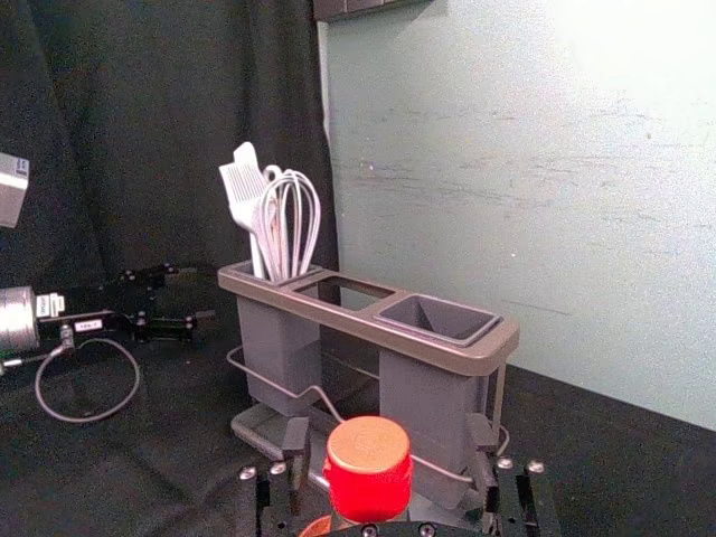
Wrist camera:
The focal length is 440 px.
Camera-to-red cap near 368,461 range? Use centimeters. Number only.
14.3
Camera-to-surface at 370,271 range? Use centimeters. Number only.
102.2
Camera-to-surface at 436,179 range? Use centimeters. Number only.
84.3
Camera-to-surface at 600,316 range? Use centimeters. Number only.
73.0
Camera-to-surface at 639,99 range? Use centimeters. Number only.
61.0
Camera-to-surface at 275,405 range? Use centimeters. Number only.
37.2
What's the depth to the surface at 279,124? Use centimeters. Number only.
88.3
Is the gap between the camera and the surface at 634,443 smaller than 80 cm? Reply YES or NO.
YES
